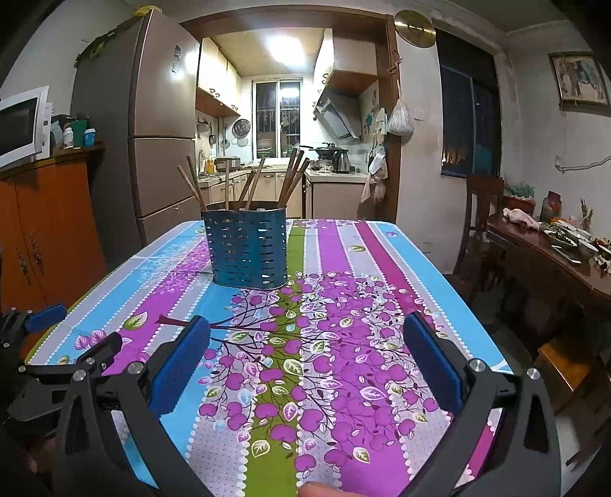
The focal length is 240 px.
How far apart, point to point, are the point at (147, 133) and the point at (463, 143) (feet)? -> Straight line: 6.8 feet.
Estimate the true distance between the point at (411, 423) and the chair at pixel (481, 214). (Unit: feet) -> Straight line: 6.3 feet.
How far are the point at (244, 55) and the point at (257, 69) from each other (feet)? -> Around 1.8 feet, point to point.
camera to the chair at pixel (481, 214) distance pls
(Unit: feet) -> Close to 4.9 feet.
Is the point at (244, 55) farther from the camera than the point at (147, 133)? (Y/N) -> Y
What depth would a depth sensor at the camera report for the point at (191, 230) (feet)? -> 2.3 feet from the camera.
